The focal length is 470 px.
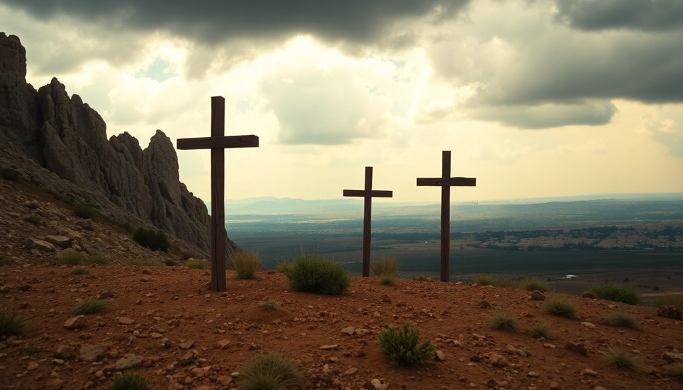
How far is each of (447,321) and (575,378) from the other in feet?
9.03

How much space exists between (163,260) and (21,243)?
333 inches

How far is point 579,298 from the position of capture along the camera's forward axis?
12297 mm

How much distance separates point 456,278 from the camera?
227 feet

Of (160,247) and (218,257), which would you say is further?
(160,247)

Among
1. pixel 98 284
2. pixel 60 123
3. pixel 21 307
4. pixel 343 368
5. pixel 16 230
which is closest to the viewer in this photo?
pixel 343 368

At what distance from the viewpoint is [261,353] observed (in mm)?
6922

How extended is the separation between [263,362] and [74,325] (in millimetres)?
3683

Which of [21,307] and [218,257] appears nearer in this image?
[21,307]

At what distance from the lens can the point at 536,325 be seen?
28.8ft

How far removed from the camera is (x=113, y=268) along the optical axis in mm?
13578

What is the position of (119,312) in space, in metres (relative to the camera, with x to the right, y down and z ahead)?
(-4.12, 2.18, 8.77)

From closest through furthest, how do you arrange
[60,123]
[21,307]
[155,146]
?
[21,307] → [60,123] → [155,146]

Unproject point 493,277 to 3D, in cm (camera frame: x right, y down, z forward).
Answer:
(506, 273, 1568)

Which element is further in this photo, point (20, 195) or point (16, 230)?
point (20, 195)

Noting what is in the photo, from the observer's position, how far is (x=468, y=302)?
441 inches

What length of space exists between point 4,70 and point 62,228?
82.0ft

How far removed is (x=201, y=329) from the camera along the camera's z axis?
8.05 m

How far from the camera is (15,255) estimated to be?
14.5m

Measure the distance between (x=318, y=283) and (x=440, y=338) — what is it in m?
3.60

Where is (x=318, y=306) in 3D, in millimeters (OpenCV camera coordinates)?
(-485, 2307, 9781)

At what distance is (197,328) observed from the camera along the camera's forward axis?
26.6 feet

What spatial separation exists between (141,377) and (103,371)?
74cm
